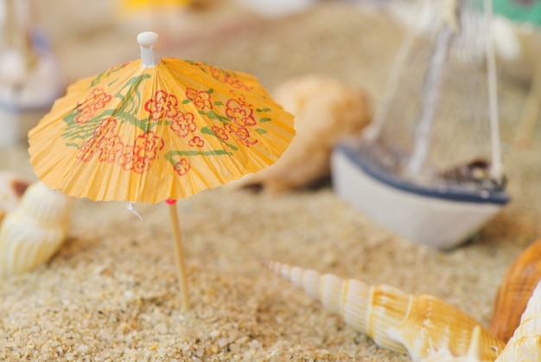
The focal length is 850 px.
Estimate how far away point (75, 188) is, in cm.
27.2
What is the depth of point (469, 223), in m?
0.385
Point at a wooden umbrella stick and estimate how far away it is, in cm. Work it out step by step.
Location: (179, 255)
Edge pixels: (172, 200), (186, 310)
Size in pixels = sqrt((186 - 172)**2 + (310 - 200)**2) = 111 px
Real size ~ 4.1 cm
Depth = focal length * real size / size in pixels = 850 * 4.1 / 111 = 31.4 cm
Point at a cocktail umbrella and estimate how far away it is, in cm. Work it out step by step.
Location: (158, 133)
Edge pixels: (31, 146), (290, 118)
Size in pixels = sqrt((290 - 31)**2 + (146 - 118)**2) = 261 px
Real size ~ 8.5 cm
Depth = focal length * real size / size in pixels = 850 * 8.5 / 261 = 27.7 cm
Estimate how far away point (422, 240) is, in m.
0.403
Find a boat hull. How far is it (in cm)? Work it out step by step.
Location: (412, 203)
Edge pixels: (333, 177), (481, 226)
Size in pixels = sqrt((481 - 333)**2 + (226 - 177)**2) = 156 px
Real size ~ 7.3 cm
Depth = focal length * real size / size in pixels = 850 * 7.3 / 156 = 39.8 cm
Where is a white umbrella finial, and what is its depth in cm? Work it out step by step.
Location: (149, 48)
Edge pixels: (147, 31), (150, 66)
Size in pixels = sqrt((150 - 147)**2 + (66 - 31)**2) = 35 px
Real size ~ 1.1 cm
Depth = focal length * real size / size in pixels = 850 * 1.1 / 35 = 26.7 cm
